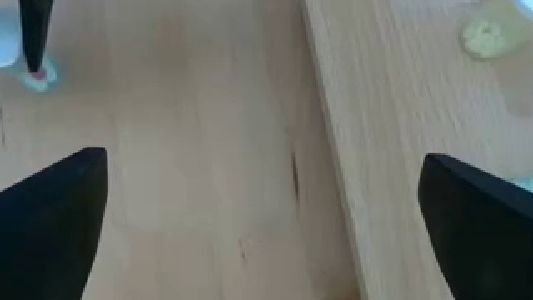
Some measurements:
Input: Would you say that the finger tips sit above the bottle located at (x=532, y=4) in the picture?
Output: No.
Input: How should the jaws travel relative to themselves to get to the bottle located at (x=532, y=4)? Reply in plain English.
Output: 12.4 cm right, 0.9 cm up and 13.0 cm forward to get there.
